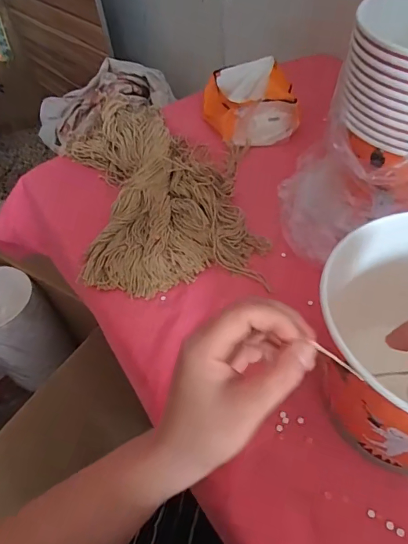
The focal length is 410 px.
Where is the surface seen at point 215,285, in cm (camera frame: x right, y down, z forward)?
(1.3, 1.4, 44.0)

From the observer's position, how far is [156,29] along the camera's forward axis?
52.32 inches

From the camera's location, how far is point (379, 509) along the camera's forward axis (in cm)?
29.6

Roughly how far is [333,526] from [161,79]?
115.4cm

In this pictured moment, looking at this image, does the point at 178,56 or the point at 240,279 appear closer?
the point at 240,279

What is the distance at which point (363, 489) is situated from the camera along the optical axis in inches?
12.03

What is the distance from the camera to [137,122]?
0.566 meters

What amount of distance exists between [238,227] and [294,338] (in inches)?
9.43

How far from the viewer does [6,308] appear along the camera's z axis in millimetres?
905

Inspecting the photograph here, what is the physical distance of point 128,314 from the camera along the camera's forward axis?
43.6 centimetres

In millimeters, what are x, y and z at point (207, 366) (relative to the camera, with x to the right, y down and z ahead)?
(2, 55, 240)

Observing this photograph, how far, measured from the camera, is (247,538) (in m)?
0.296

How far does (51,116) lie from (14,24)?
3.549 ft

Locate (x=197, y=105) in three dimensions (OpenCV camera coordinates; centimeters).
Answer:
(-1.1, -28.5, 69.9)

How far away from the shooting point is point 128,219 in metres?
0.469

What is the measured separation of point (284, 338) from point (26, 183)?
508 mm

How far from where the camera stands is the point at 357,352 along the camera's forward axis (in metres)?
0.321

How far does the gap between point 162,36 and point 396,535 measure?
4.764 feet

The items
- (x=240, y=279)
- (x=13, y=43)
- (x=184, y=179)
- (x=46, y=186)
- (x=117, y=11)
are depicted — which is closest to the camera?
(x=240, y=279)

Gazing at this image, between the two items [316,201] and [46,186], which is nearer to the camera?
[316,201]

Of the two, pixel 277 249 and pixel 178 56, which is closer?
pixel 277 249

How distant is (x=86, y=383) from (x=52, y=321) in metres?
0.225

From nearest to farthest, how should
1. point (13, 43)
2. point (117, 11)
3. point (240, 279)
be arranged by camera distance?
point (240, 279), point (117, 11), point (13, 43)
